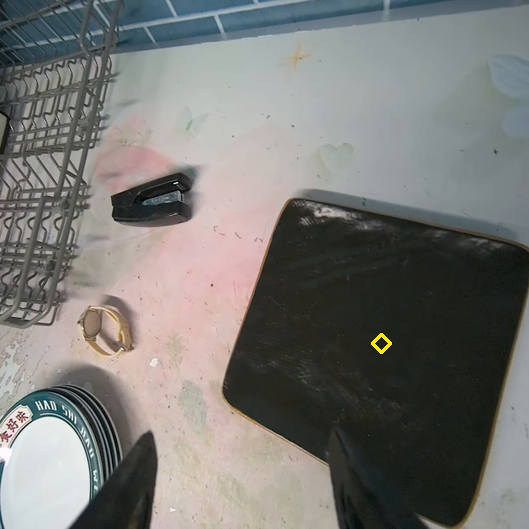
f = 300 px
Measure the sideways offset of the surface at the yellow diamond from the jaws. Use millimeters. right: 121 mm
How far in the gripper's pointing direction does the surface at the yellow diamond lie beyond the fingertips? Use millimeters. 137 mm
